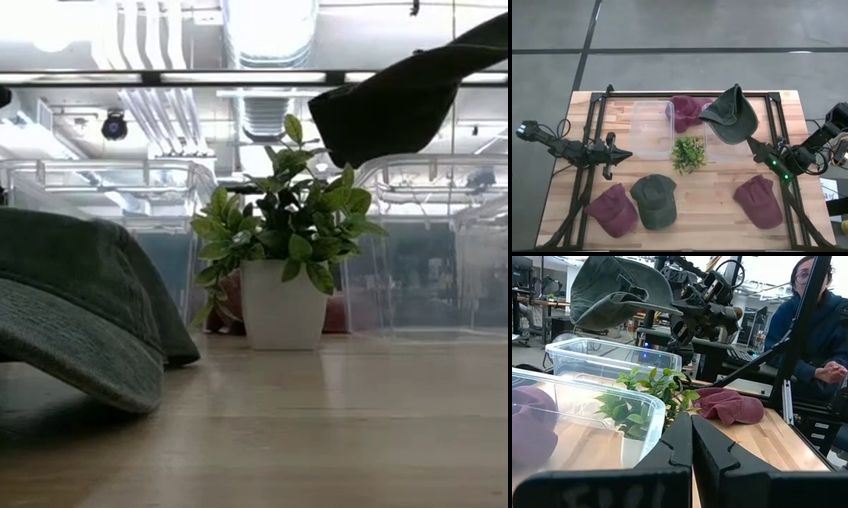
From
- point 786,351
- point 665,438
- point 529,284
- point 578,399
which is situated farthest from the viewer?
point 529,284

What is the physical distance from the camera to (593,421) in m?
0.289

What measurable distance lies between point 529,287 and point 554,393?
3.919 meters

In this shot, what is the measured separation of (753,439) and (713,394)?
17.4 cm

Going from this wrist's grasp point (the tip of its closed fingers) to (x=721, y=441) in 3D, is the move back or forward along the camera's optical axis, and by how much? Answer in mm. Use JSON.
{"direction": "back", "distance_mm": 33}

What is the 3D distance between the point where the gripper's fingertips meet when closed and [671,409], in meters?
0.246

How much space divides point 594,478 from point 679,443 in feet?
0.135

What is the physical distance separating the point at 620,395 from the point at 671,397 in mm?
101

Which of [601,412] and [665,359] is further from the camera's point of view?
[665,359]

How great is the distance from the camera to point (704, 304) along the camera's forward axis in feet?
1.756

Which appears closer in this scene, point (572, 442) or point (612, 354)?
point (572, 442)

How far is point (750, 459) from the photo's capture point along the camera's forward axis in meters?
0.065

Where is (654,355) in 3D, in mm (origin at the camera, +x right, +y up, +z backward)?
(-64, 67, -565)

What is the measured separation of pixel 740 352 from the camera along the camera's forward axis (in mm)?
1282

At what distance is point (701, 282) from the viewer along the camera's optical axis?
0.529 meters

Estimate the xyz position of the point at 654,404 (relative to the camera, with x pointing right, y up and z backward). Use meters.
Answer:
(-0.030, -0.026, -0.261)

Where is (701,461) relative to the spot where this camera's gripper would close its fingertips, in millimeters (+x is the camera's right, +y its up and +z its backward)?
(1, -9, 27)

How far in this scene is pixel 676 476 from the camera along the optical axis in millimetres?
35

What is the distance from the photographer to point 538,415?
28.2cm

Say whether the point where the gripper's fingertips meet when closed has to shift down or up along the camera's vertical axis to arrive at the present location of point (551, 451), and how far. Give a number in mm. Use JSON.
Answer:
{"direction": "down", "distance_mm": 74}

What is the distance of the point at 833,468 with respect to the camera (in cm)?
50.9

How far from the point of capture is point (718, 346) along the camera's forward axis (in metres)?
1.154

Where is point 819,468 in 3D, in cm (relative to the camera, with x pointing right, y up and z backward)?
(30.7, -19.2, -50.6)

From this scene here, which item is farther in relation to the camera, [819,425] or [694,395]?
[819,425]

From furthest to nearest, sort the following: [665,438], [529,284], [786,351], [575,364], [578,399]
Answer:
[529,284], [786,351], [575,364], [578,399], [665,438]

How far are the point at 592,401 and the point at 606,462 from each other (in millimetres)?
102

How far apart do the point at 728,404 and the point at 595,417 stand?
0.414 metres
